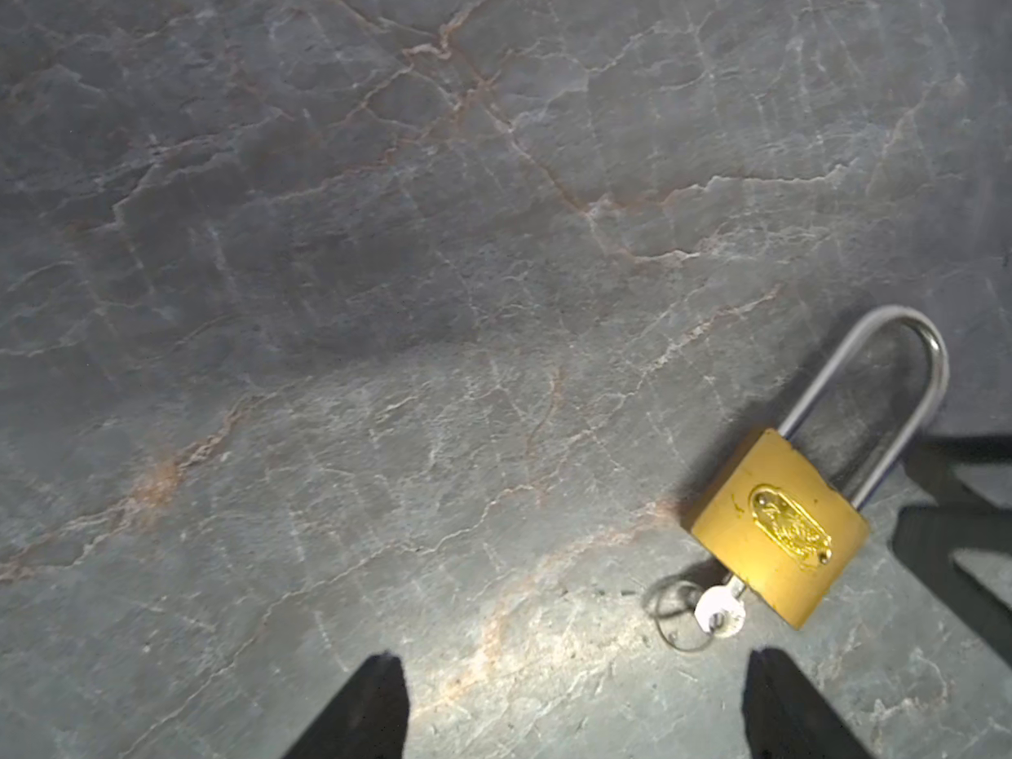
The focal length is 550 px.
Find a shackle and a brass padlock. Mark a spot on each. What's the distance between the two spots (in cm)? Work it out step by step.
Shackle: pixel (890, 313), depth ≈ 20.8 cm
Brass padlock: pixel (776, 523), depth ≈ 18.9 cm
Gap across the image ≈ 8.6 cm
Depth gap = 20.8 - 18.9 = 1.9 cm
Distance = √(gap across the image² + depth gap²) = √(8.6² + 1.9²) = 8.8 cm
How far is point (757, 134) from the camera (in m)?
0.196
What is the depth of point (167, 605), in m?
0.167
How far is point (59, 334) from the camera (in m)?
0.157
